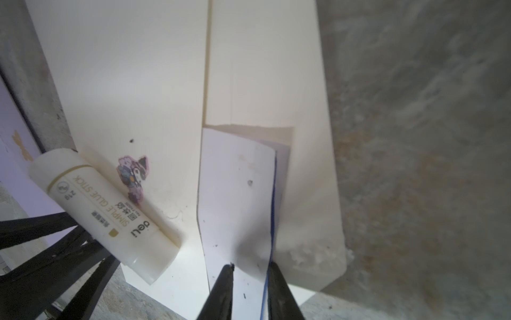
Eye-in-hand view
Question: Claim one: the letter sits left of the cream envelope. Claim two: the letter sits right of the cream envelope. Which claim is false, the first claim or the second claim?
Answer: the first claim

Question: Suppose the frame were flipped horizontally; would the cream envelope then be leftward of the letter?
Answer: no

